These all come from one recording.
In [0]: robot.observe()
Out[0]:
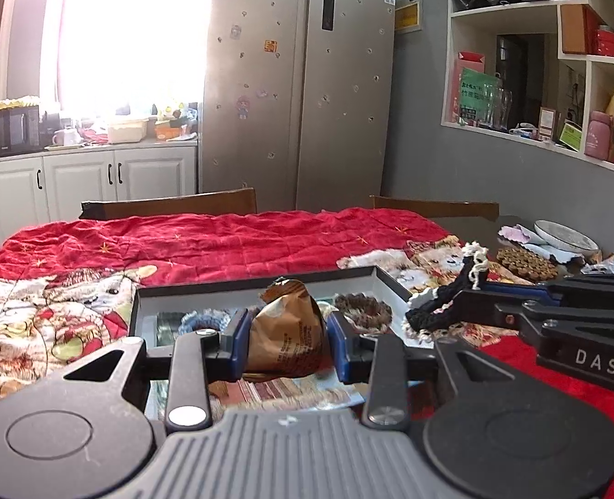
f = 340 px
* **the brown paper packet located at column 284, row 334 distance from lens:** 5.3 in
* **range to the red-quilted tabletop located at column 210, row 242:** 22.6 in
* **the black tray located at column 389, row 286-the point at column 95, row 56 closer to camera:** The black tray located at column 389, row 286
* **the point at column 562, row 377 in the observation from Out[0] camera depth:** 12.1 in
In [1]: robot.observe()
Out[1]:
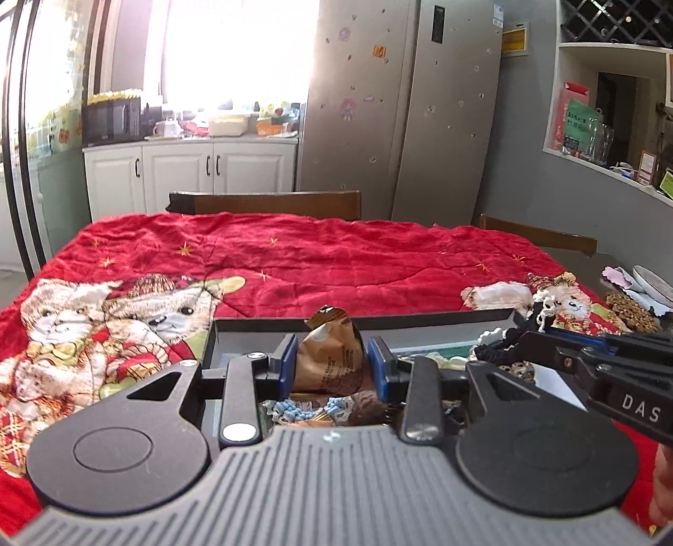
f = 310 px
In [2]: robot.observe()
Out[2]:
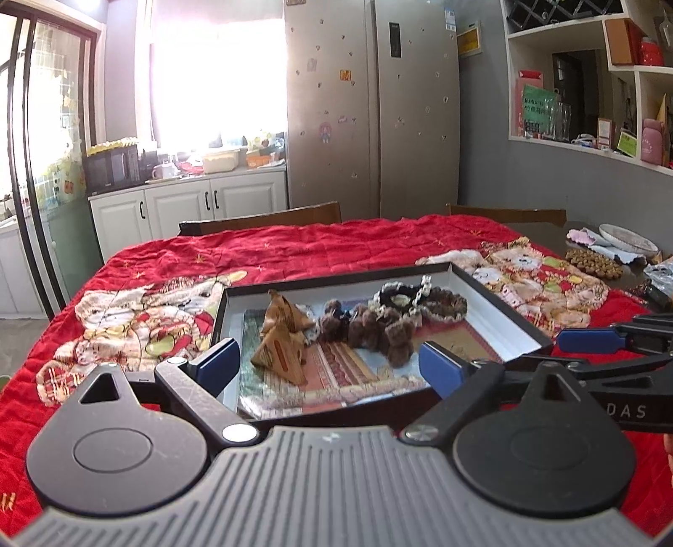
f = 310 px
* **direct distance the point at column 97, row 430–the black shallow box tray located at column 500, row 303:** 14.9 in
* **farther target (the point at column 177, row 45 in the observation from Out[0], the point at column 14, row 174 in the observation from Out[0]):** The point at column 177, row 45 in the observation from Out[0]
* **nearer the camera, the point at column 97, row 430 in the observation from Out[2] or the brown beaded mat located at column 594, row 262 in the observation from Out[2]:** The point at column 97, row 430 in the observation from Out[2]
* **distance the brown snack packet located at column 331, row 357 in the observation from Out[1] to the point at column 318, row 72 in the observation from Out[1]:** 51.4 in
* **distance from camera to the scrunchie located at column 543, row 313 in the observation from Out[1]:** 6.3 in
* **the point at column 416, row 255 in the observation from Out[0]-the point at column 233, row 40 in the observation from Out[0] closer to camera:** The point at column 416, row 255 in the observation from Out[0]
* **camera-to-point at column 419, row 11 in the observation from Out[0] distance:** 52.7 in
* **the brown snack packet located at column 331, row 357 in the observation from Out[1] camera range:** 5.3 in
